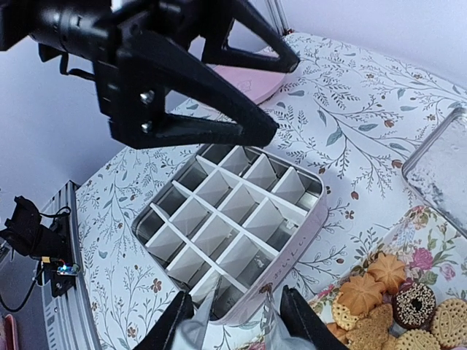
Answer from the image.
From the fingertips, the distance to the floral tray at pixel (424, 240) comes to 23.1 cm.
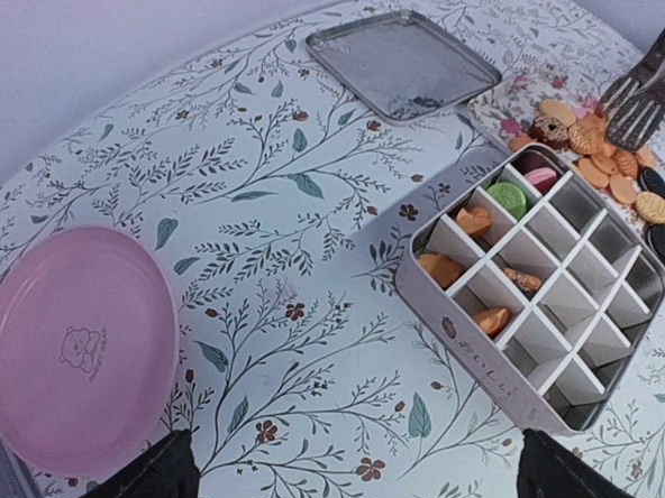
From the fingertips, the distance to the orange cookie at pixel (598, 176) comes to 40.1 cm.
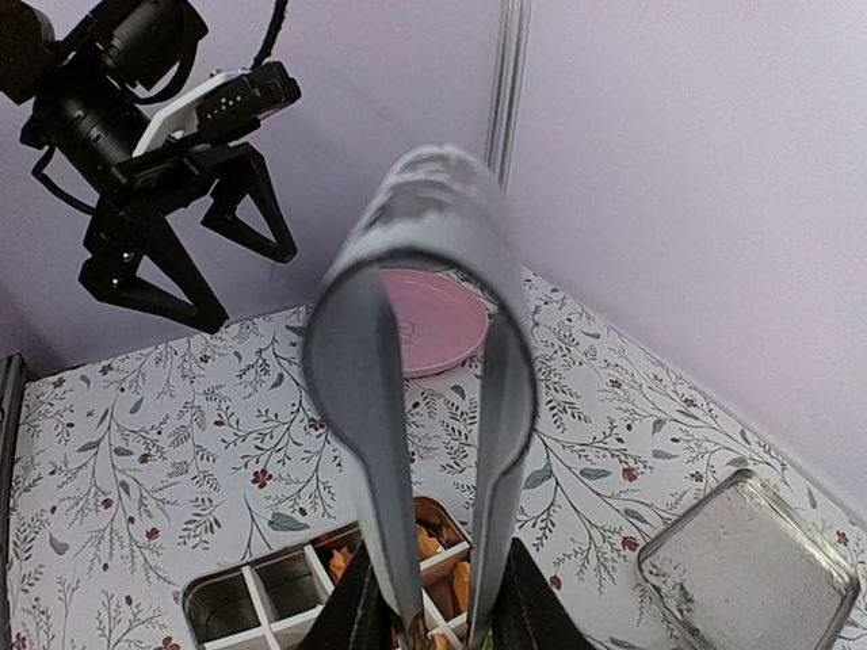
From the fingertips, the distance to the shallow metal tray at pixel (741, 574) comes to 35.4 cm.
